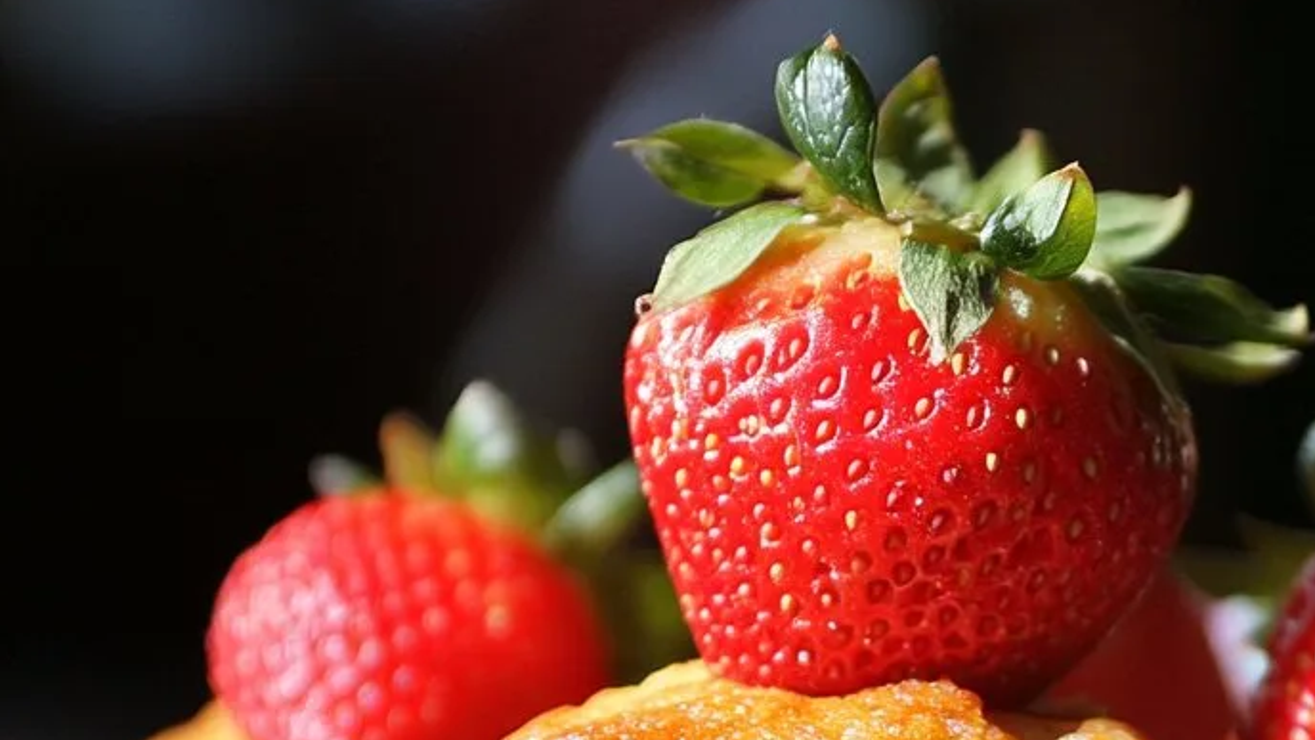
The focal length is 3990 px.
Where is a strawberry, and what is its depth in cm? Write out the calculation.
Location: (916, 391)
Edges: (711, 121), (1086, 651)
Size in pixels = √((1086 − 711)² + (651 − 121)²) = 649 px
Physical size ≈ 4.5 cm
Distance = focal length × physical size ÷ size in pixels = 3990 × 4.5 ÷ 649 = 27.7 cm
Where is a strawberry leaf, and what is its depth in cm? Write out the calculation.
Location: (1210, 308)
Edges: (1117, 278), (1310, 335)
Size in pixels = √((1310 − 1117)² + (335 − 278)²) = 201 px
Physical size ≈ 1.4 cm
Distance = focal length × physical size ÷ size in pixels = 3990 × 1.4 ÷ 201 = 27.8 cm
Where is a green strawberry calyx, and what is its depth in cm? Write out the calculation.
Location: (954, 217)
Edges: (625, 140), (1306, 329)
Size in pixels = √((1306 − 625)² + (329 − 140)²) = 707 px
Physical size ≈ 4.9 cm
Distance = focal length × physical size ÷ size in pixels = 3990 × 4.9 ÷ 707 = 27.7 cm
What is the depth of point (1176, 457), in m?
0.28
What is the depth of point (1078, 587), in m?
0.28
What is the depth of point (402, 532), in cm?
32.1
